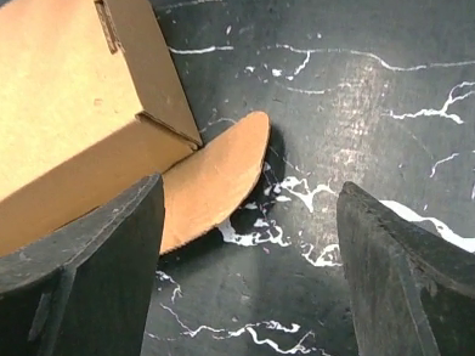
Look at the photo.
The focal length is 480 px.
1. how far r the fingers from the carton at pixel (50, 106)
Use cm. Just the number.
10
